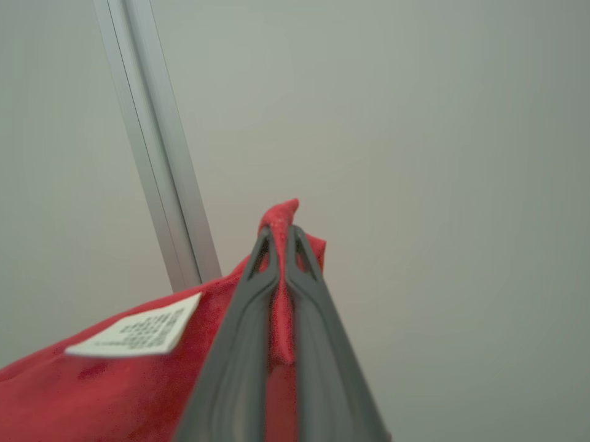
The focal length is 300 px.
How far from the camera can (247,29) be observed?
1.106 ft

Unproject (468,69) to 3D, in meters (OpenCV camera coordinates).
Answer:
(0.193, -0.170, 0.331)

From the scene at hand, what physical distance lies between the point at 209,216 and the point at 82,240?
17.3 centimetres

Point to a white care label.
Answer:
(139, 334)

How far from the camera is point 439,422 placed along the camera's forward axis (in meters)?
0.389

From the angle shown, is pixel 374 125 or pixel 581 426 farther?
pixel 581 426

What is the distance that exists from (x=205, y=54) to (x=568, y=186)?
0.446 m

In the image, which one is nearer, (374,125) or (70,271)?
(374,125)

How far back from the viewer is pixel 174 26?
34.1 cm

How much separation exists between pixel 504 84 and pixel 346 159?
19.2 cm

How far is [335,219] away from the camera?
14.16 inches

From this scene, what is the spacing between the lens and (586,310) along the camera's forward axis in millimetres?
358

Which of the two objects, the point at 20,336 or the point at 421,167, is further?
the point at 20,336

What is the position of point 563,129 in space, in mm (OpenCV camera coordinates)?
(303, -103, 333)

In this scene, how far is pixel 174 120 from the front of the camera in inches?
13.98

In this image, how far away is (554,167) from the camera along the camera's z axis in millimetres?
339

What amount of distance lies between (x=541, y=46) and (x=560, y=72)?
0.035 meters

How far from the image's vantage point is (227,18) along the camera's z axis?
13.25 inches
